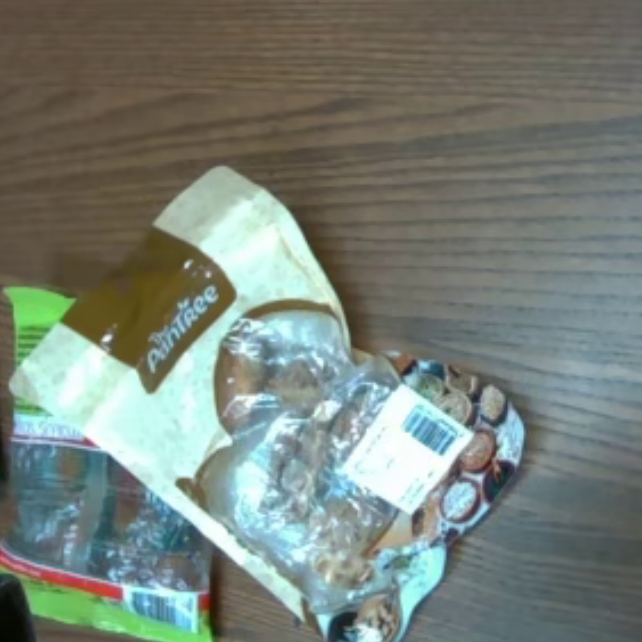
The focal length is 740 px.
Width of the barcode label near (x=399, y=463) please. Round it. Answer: 4cm
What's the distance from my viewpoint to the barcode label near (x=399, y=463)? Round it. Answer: 33cm
